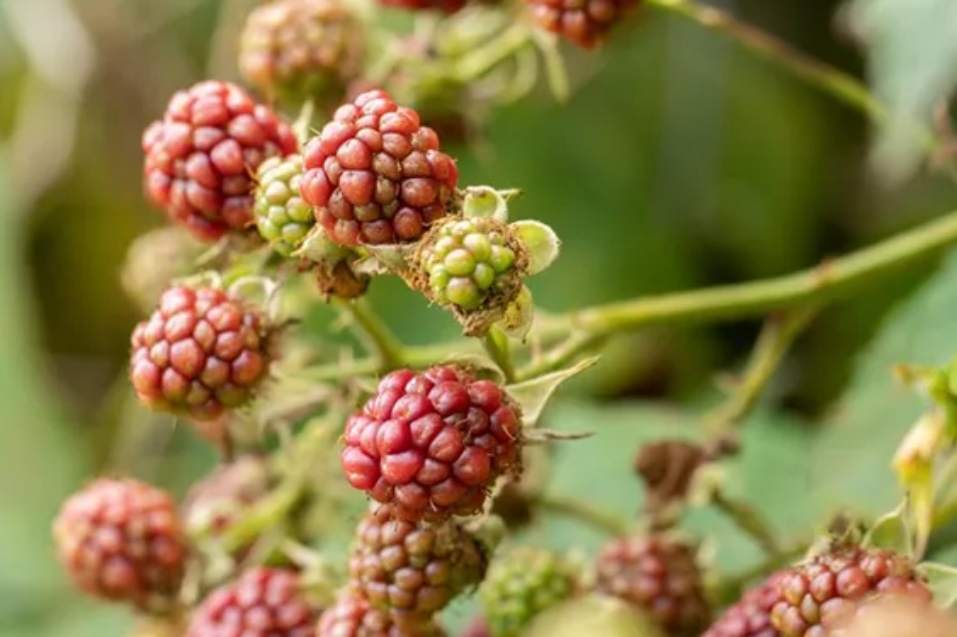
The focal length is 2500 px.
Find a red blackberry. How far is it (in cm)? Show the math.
Location: (432, 442)
Endpoints: (340, 462), (519, 422)
Apparent size = sqrt((519 - 340)^2 + (462 - 422)^2) = 183 px
Physical size ≈ 1.5 cm
Distance = focal length * physical size / apparent size = 2500 * 1.5 / 183 = 20.5 cm
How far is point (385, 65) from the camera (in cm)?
25.4
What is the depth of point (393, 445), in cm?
20.8
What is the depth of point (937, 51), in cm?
26.0
